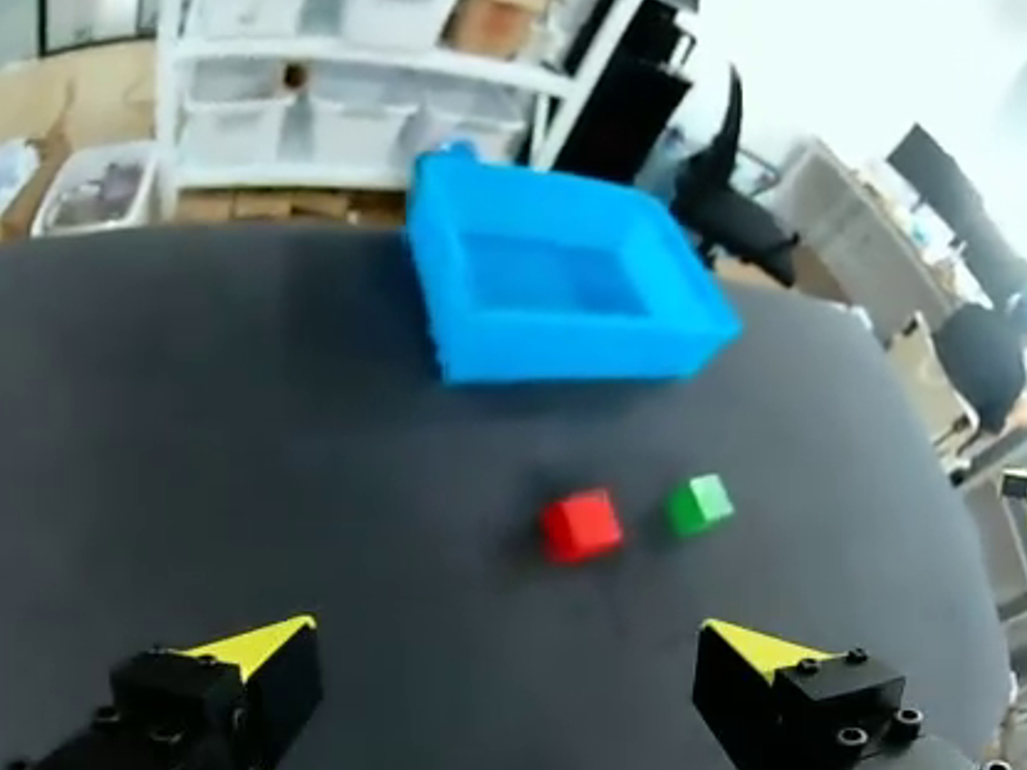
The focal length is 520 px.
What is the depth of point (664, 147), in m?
1.743
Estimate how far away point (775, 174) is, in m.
1.637
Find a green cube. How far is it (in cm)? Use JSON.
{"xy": [696, 503], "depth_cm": 32.9}
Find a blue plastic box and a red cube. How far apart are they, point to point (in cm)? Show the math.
Blue plastic box: at (560, 276), depth: about 43.5 cm
Red cube: at (580, 523), depth: about 28.5 cm
Gap in the image plane: about 18.6 cm
Depth gap = 43.5 - 28.5 = 15.0 cm
Distance = sqrt(gap in the image plane^2 + depth gap^2) = sqrt(18.6^2 + 15.0^2) = 23.9 cm
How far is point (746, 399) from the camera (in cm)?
45.5
